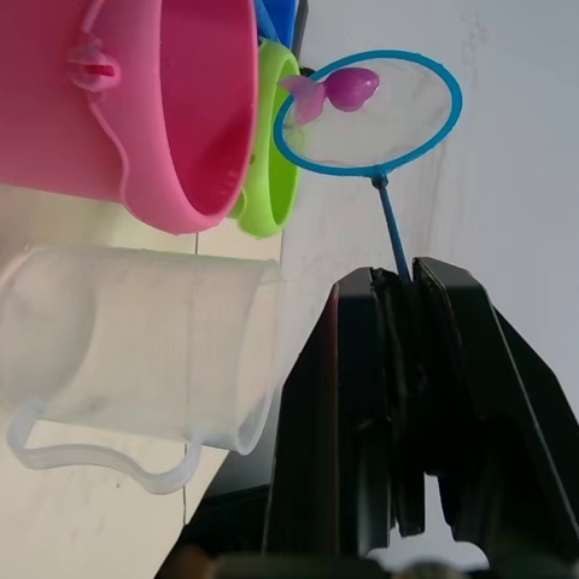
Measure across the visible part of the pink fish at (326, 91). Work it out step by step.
True size ≈ 3.3 cm
Edge pixels: (295, 100), (377, 78)
Size in pixels = √((377 - 295)² + (100 - 78)²) = 85 px
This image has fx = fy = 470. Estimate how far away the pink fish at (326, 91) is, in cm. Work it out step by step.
Depth = focal length × true size / size in pixels = 470 × 3.3 / 85 = 18.2 cm
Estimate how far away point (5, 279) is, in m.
0.189
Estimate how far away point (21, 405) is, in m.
0.189
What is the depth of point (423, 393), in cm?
6.4
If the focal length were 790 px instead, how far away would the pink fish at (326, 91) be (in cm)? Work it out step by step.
Depth = focal length × true size / size in pixels = 790 × 3.3 / 85 = 30.7 cm
